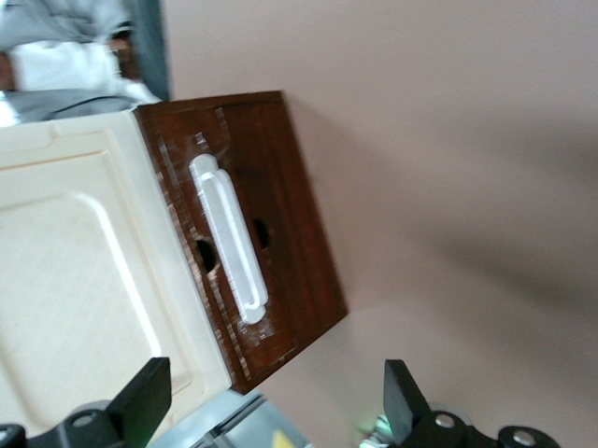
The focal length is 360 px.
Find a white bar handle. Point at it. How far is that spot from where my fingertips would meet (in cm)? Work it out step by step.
Where the fingertips would meet: at (274, 345), depth ≈ 16.3 cm
White bar handle: at (229, 238), depth ≈ 42.8 cm
Ahead = object depth - fingertip depth = 42.8 - 16.3 = 26.5 cm
Right of the fingertips ≈ -7.3 cm
Down from the fingertips ≈ -4.2 cm
Distance = sqrt(ahead^2 + right^2 + down^2) = sqrt(26.5^2 + (-7.3)^2 + (-4.2)^2) = 27.8 cm
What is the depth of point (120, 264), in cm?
36.9
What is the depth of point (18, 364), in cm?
31.2
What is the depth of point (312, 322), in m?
0.529
